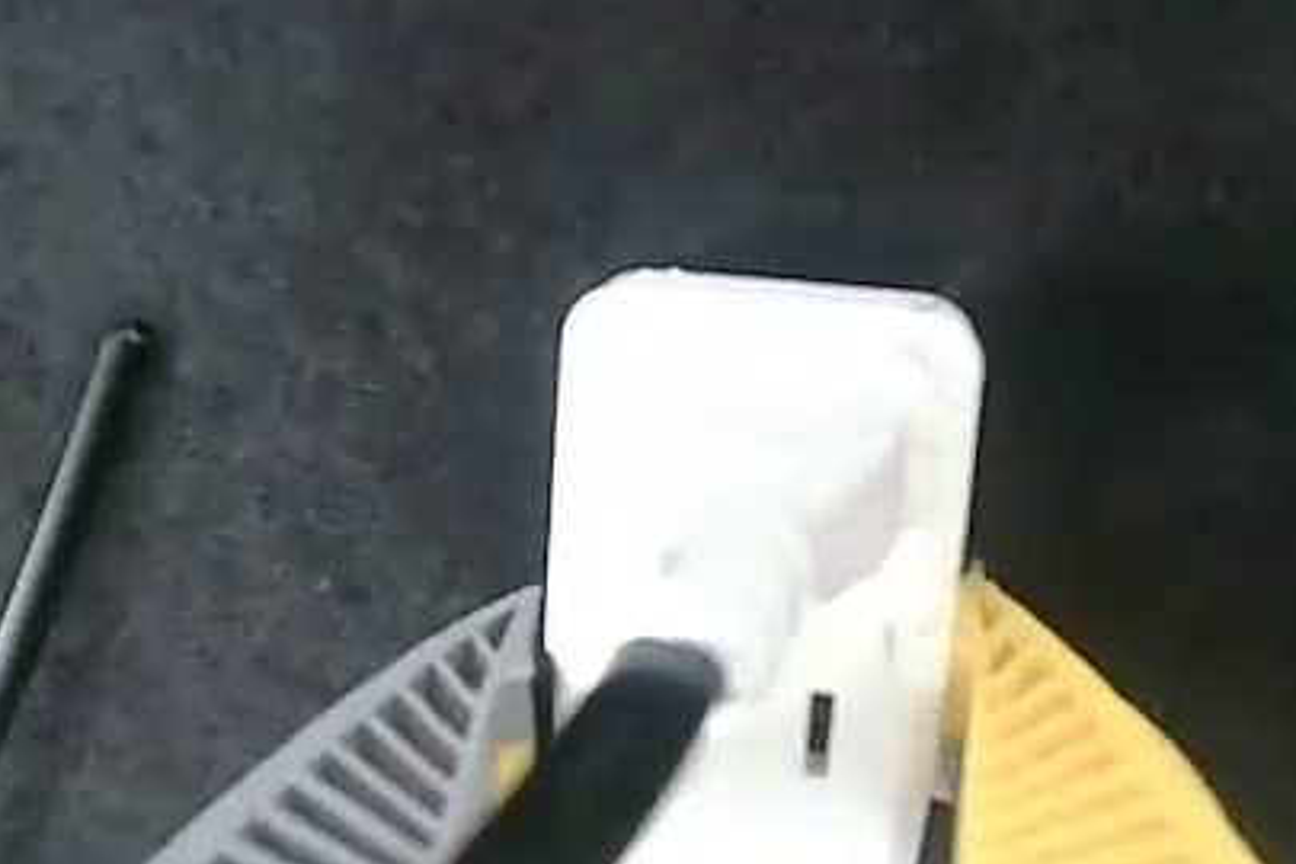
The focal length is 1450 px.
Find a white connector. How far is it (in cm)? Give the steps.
Location: (763, 440)
Opposite edges: (546, 620), (948, 652)
Apparent size = sqrt((948 - 546)**2 + (652 - 620)**2) = 403 px
Actual size ~ 3.1 cm
Distance = focal length * actual size / apparent size = 1450 * 3.1 / 403 = 11.2 cm
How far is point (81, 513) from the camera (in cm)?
14.3
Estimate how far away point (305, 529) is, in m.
0.139
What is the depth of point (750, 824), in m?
0.114
